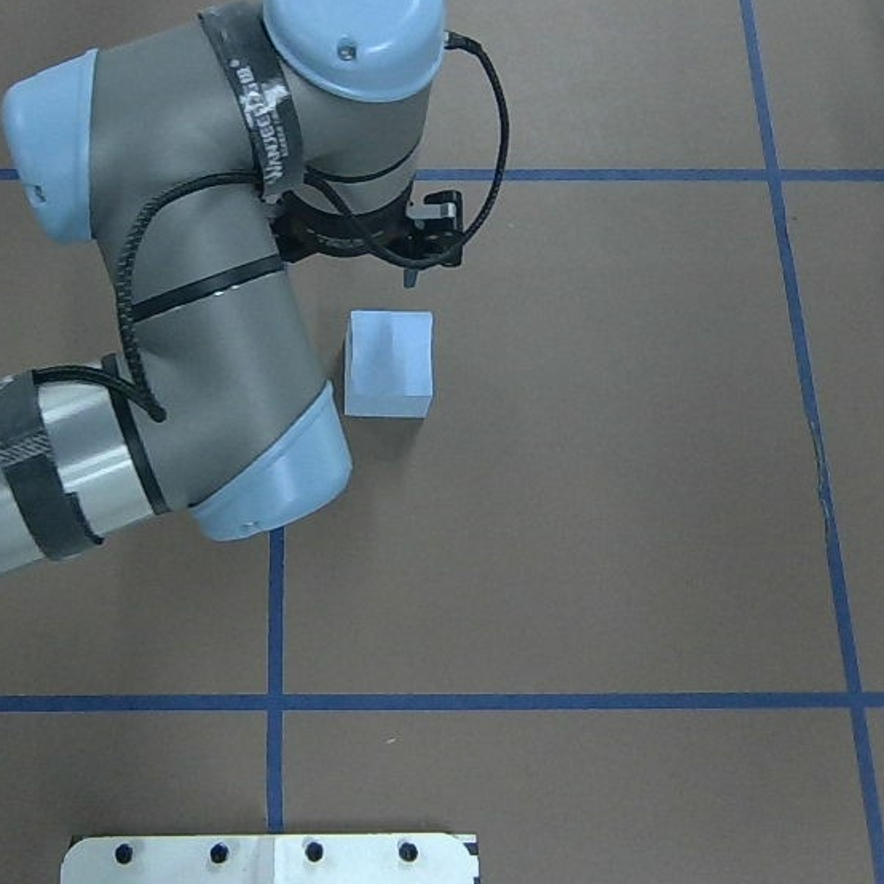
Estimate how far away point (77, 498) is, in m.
0.461
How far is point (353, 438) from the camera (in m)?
0.826
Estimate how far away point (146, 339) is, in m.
0.478
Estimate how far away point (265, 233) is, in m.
0.487
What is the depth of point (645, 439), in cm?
82.5
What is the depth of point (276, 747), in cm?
75.0
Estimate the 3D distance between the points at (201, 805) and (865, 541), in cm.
50.0
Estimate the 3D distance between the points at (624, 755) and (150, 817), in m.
0.318
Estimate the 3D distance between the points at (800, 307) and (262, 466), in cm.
56.4
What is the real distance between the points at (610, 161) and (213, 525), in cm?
55.4
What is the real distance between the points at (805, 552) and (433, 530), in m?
0.265
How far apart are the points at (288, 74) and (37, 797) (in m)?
0.525
